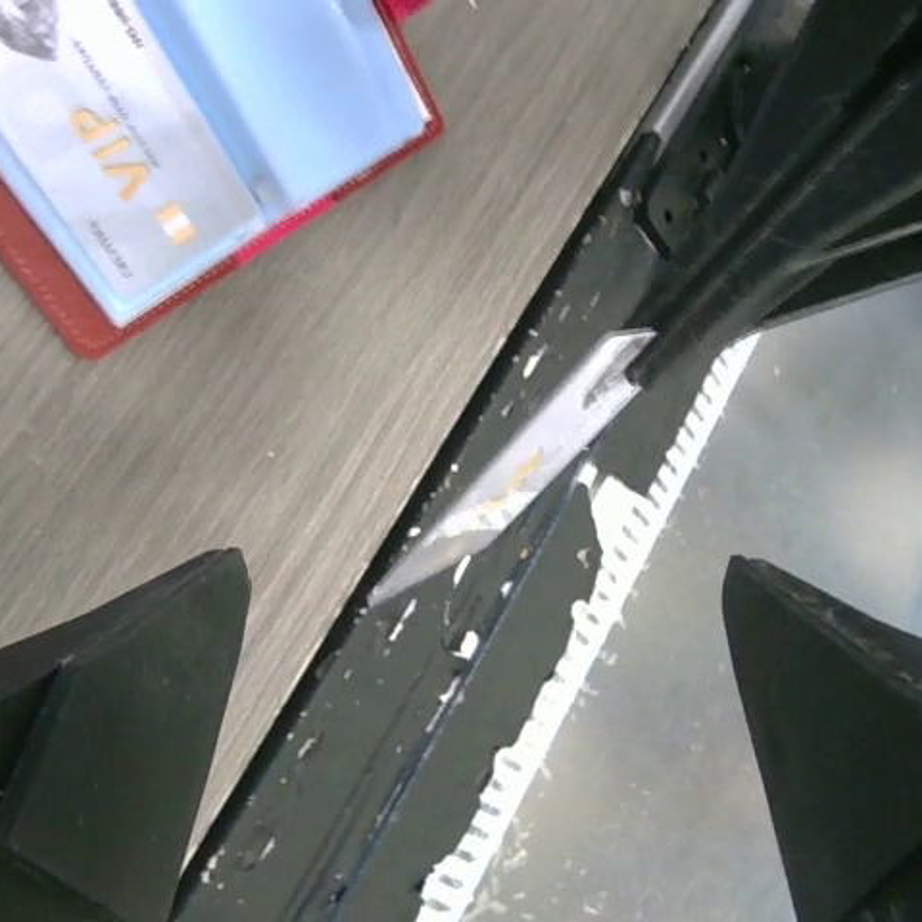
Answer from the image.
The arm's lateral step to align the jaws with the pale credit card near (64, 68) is 12 centimeters left.
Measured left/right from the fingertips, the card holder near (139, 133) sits 10 centimeters left.
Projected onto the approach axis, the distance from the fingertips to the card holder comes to 15 centimeters.
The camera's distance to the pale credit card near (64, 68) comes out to 23 centimeters.
